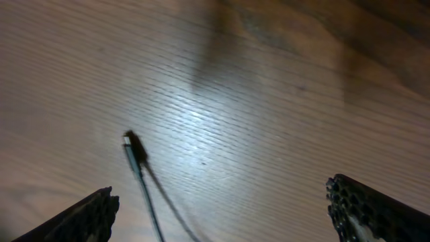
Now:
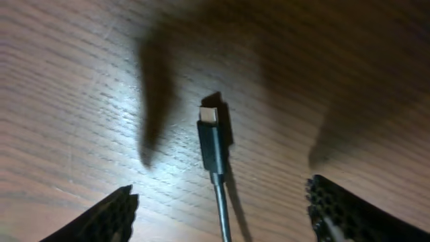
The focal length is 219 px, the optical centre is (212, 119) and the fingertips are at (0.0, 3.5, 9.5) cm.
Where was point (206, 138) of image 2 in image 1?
[127, 153]
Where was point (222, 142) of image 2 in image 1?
[137, 156]
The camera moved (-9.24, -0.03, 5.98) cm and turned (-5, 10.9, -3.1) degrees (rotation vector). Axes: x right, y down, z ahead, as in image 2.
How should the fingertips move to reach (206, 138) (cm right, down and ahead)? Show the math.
Match in image 1: (127, 153)
Lens distortion: small
Without the rotation = (127, 153) rotated by (5, -10.9, 3.1) degrees = (74, 130)
Disparity in x = 74 - 206 = -132 px
Pixels from centre = 74 - 212 = -138 px
Depth = (focal length × move right - pixels from centre × move ahead) / disparity = (219 × (-9.24) - (-138) × 5.98) / (-132) = (-2023.56 - (-825.24)) / (-132) = -1198.32 / (-132) = 9.1 cm
Right of the camera = (x - centre x) × depth / focal length = (206 - 212) × 9.1 / 219 = -0.2 cm
Down from the camera = (y - centre y) × depth / focal length = (138 - 119) × 9.1 / 219 = 0.8 cm
Offset = (right, down, depth) - fingertips = (-0.2, 0.8, 9.1) - (0.0, 3.5, 9.5) = (-0.2, -2.7, -0.4) cm
Between the fingers? no
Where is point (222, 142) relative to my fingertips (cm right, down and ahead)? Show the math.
Match in image 1: (137, 156)
Lens distortion: small
Without the rotation = (137, 156) rotated by (5, -10.9, 3.1) degrees = (86, 133)
Disparity in x = 86 - 222 = -136 px
Pixels from centre = 86 - 212 = -126 px
Depth = (focal length × move right - pixels from centre × move ahead) / disparity = (219 × (-9.24) - (-126) × 5.98) / (-136) = (-2023.56 - (-753.48)) / (-136) = -1270.08 / (-136) = 9.3 cm
Right of the camera = (x - centre x) × depth / focal length = (222 - 212) × 9.3 / 219 = 0.4 cm
Down from the camera = (y - centre y) × depth / focal length = (142 - 119) × 9.3 / 219 = 1.0 cm
Offset = (right, down, depth) - fingertips = (0.4, 1.0, 9.3) - (0.0, 3.5, 9.5) = (0.4, -2.5, -0.2) cm
Between the fingers? no
